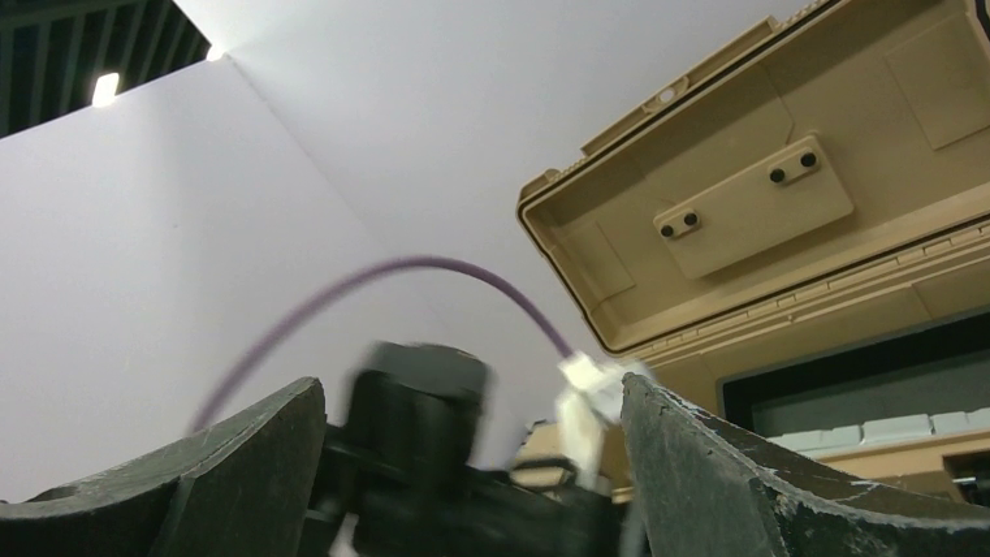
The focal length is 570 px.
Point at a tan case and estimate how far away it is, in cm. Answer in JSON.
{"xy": [774, 221], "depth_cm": 55.9}
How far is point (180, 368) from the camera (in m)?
0.835
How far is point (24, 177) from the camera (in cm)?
78.3
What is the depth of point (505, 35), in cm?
73.7
